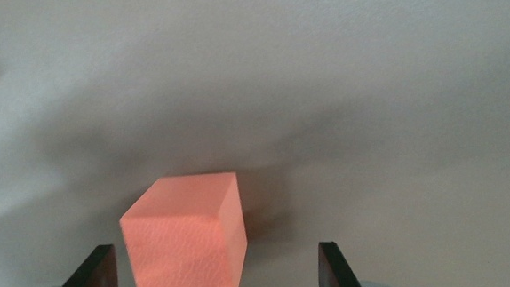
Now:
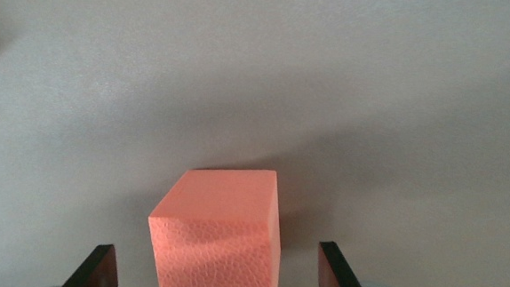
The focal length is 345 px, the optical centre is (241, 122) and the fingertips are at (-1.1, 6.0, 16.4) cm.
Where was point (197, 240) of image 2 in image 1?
[162, 235]
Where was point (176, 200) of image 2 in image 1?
[145, 203]
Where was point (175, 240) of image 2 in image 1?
[144, 237]
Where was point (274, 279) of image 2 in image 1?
[235, 266]
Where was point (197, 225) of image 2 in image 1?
[161, 222]
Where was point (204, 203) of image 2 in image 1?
[168, 204]
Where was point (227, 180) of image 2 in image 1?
[191, 184]
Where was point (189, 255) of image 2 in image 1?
[157, 249]
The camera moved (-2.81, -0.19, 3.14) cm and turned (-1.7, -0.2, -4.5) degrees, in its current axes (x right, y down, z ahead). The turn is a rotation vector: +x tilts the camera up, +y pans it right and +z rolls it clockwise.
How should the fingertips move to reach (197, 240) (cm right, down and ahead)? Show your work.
Match in image 1: (162, 235)
Lens distortion: small
Without the rotation = (162, 235) rotated by (1.7, 0.2, 4.5) degrees = (156, 217)
Parallax in x = 156 − 197 = -41 px
Pixels from centre = 156 − 241 = -85 px
Depth = (focal length × move right − pixels from centre × move ahead) / parallax = (345 × (-2.81) − (-85) × 3.14) / (-41) = (-969.45 − (-266.9)) / (-41) = -702.55 / (-41) = 17.1 cm
Right of the camera = (x − centre x) × depth / focal length = (197 − 241) × 17.1 / 345 = -2.2 cm
Down from the camera = (y − centre y) × depth / focal length = (240 − 122) × 17.1 / 345 = 5.8 cm
Offset = (right, down, depth) − fingertips = (-2.2, 5.8, 17.1) − (-1.1, 6.0, 16.4) = (-1.1, -0.2, 0.7) cm
Between the fingers? maybe
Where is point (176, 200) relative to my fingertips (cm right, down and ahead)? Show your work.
Match in image 1: (145, 203)
Lens distortion: small
Without the rotation = (145, 203) rotated by (1.7, 0.2, 4.5) degrees = (141, 185)
Parallax in x = 141 − 176 = -35 px
Pixels from centre = 141 − 241 = -100 px
Depth = (focal length × move right − pixels from centre × move ahead) / parallax = (345 × (-2.81) − (-100) × 3.14) / (-35) = (-969.45 − (-314)) / (-35) = -655.45 / (-35) = 18.7 cm
Right of the camera = (x − centre x) × depth / focal length = (176 − 241) × 18.7 / 345 = -3.5 cm
Down from the camera = (y − centre y) × depth / focal length = (200 − 122) × 18.7 / 345 = 4.2 cm
Offset = (right, down, depth) − fingertips = (-3.5, 4.2, 18.7) − (-1.1, 6.0, 16.4) = (-2.4, -1.8, 2.3) cm
Between the fingers? no
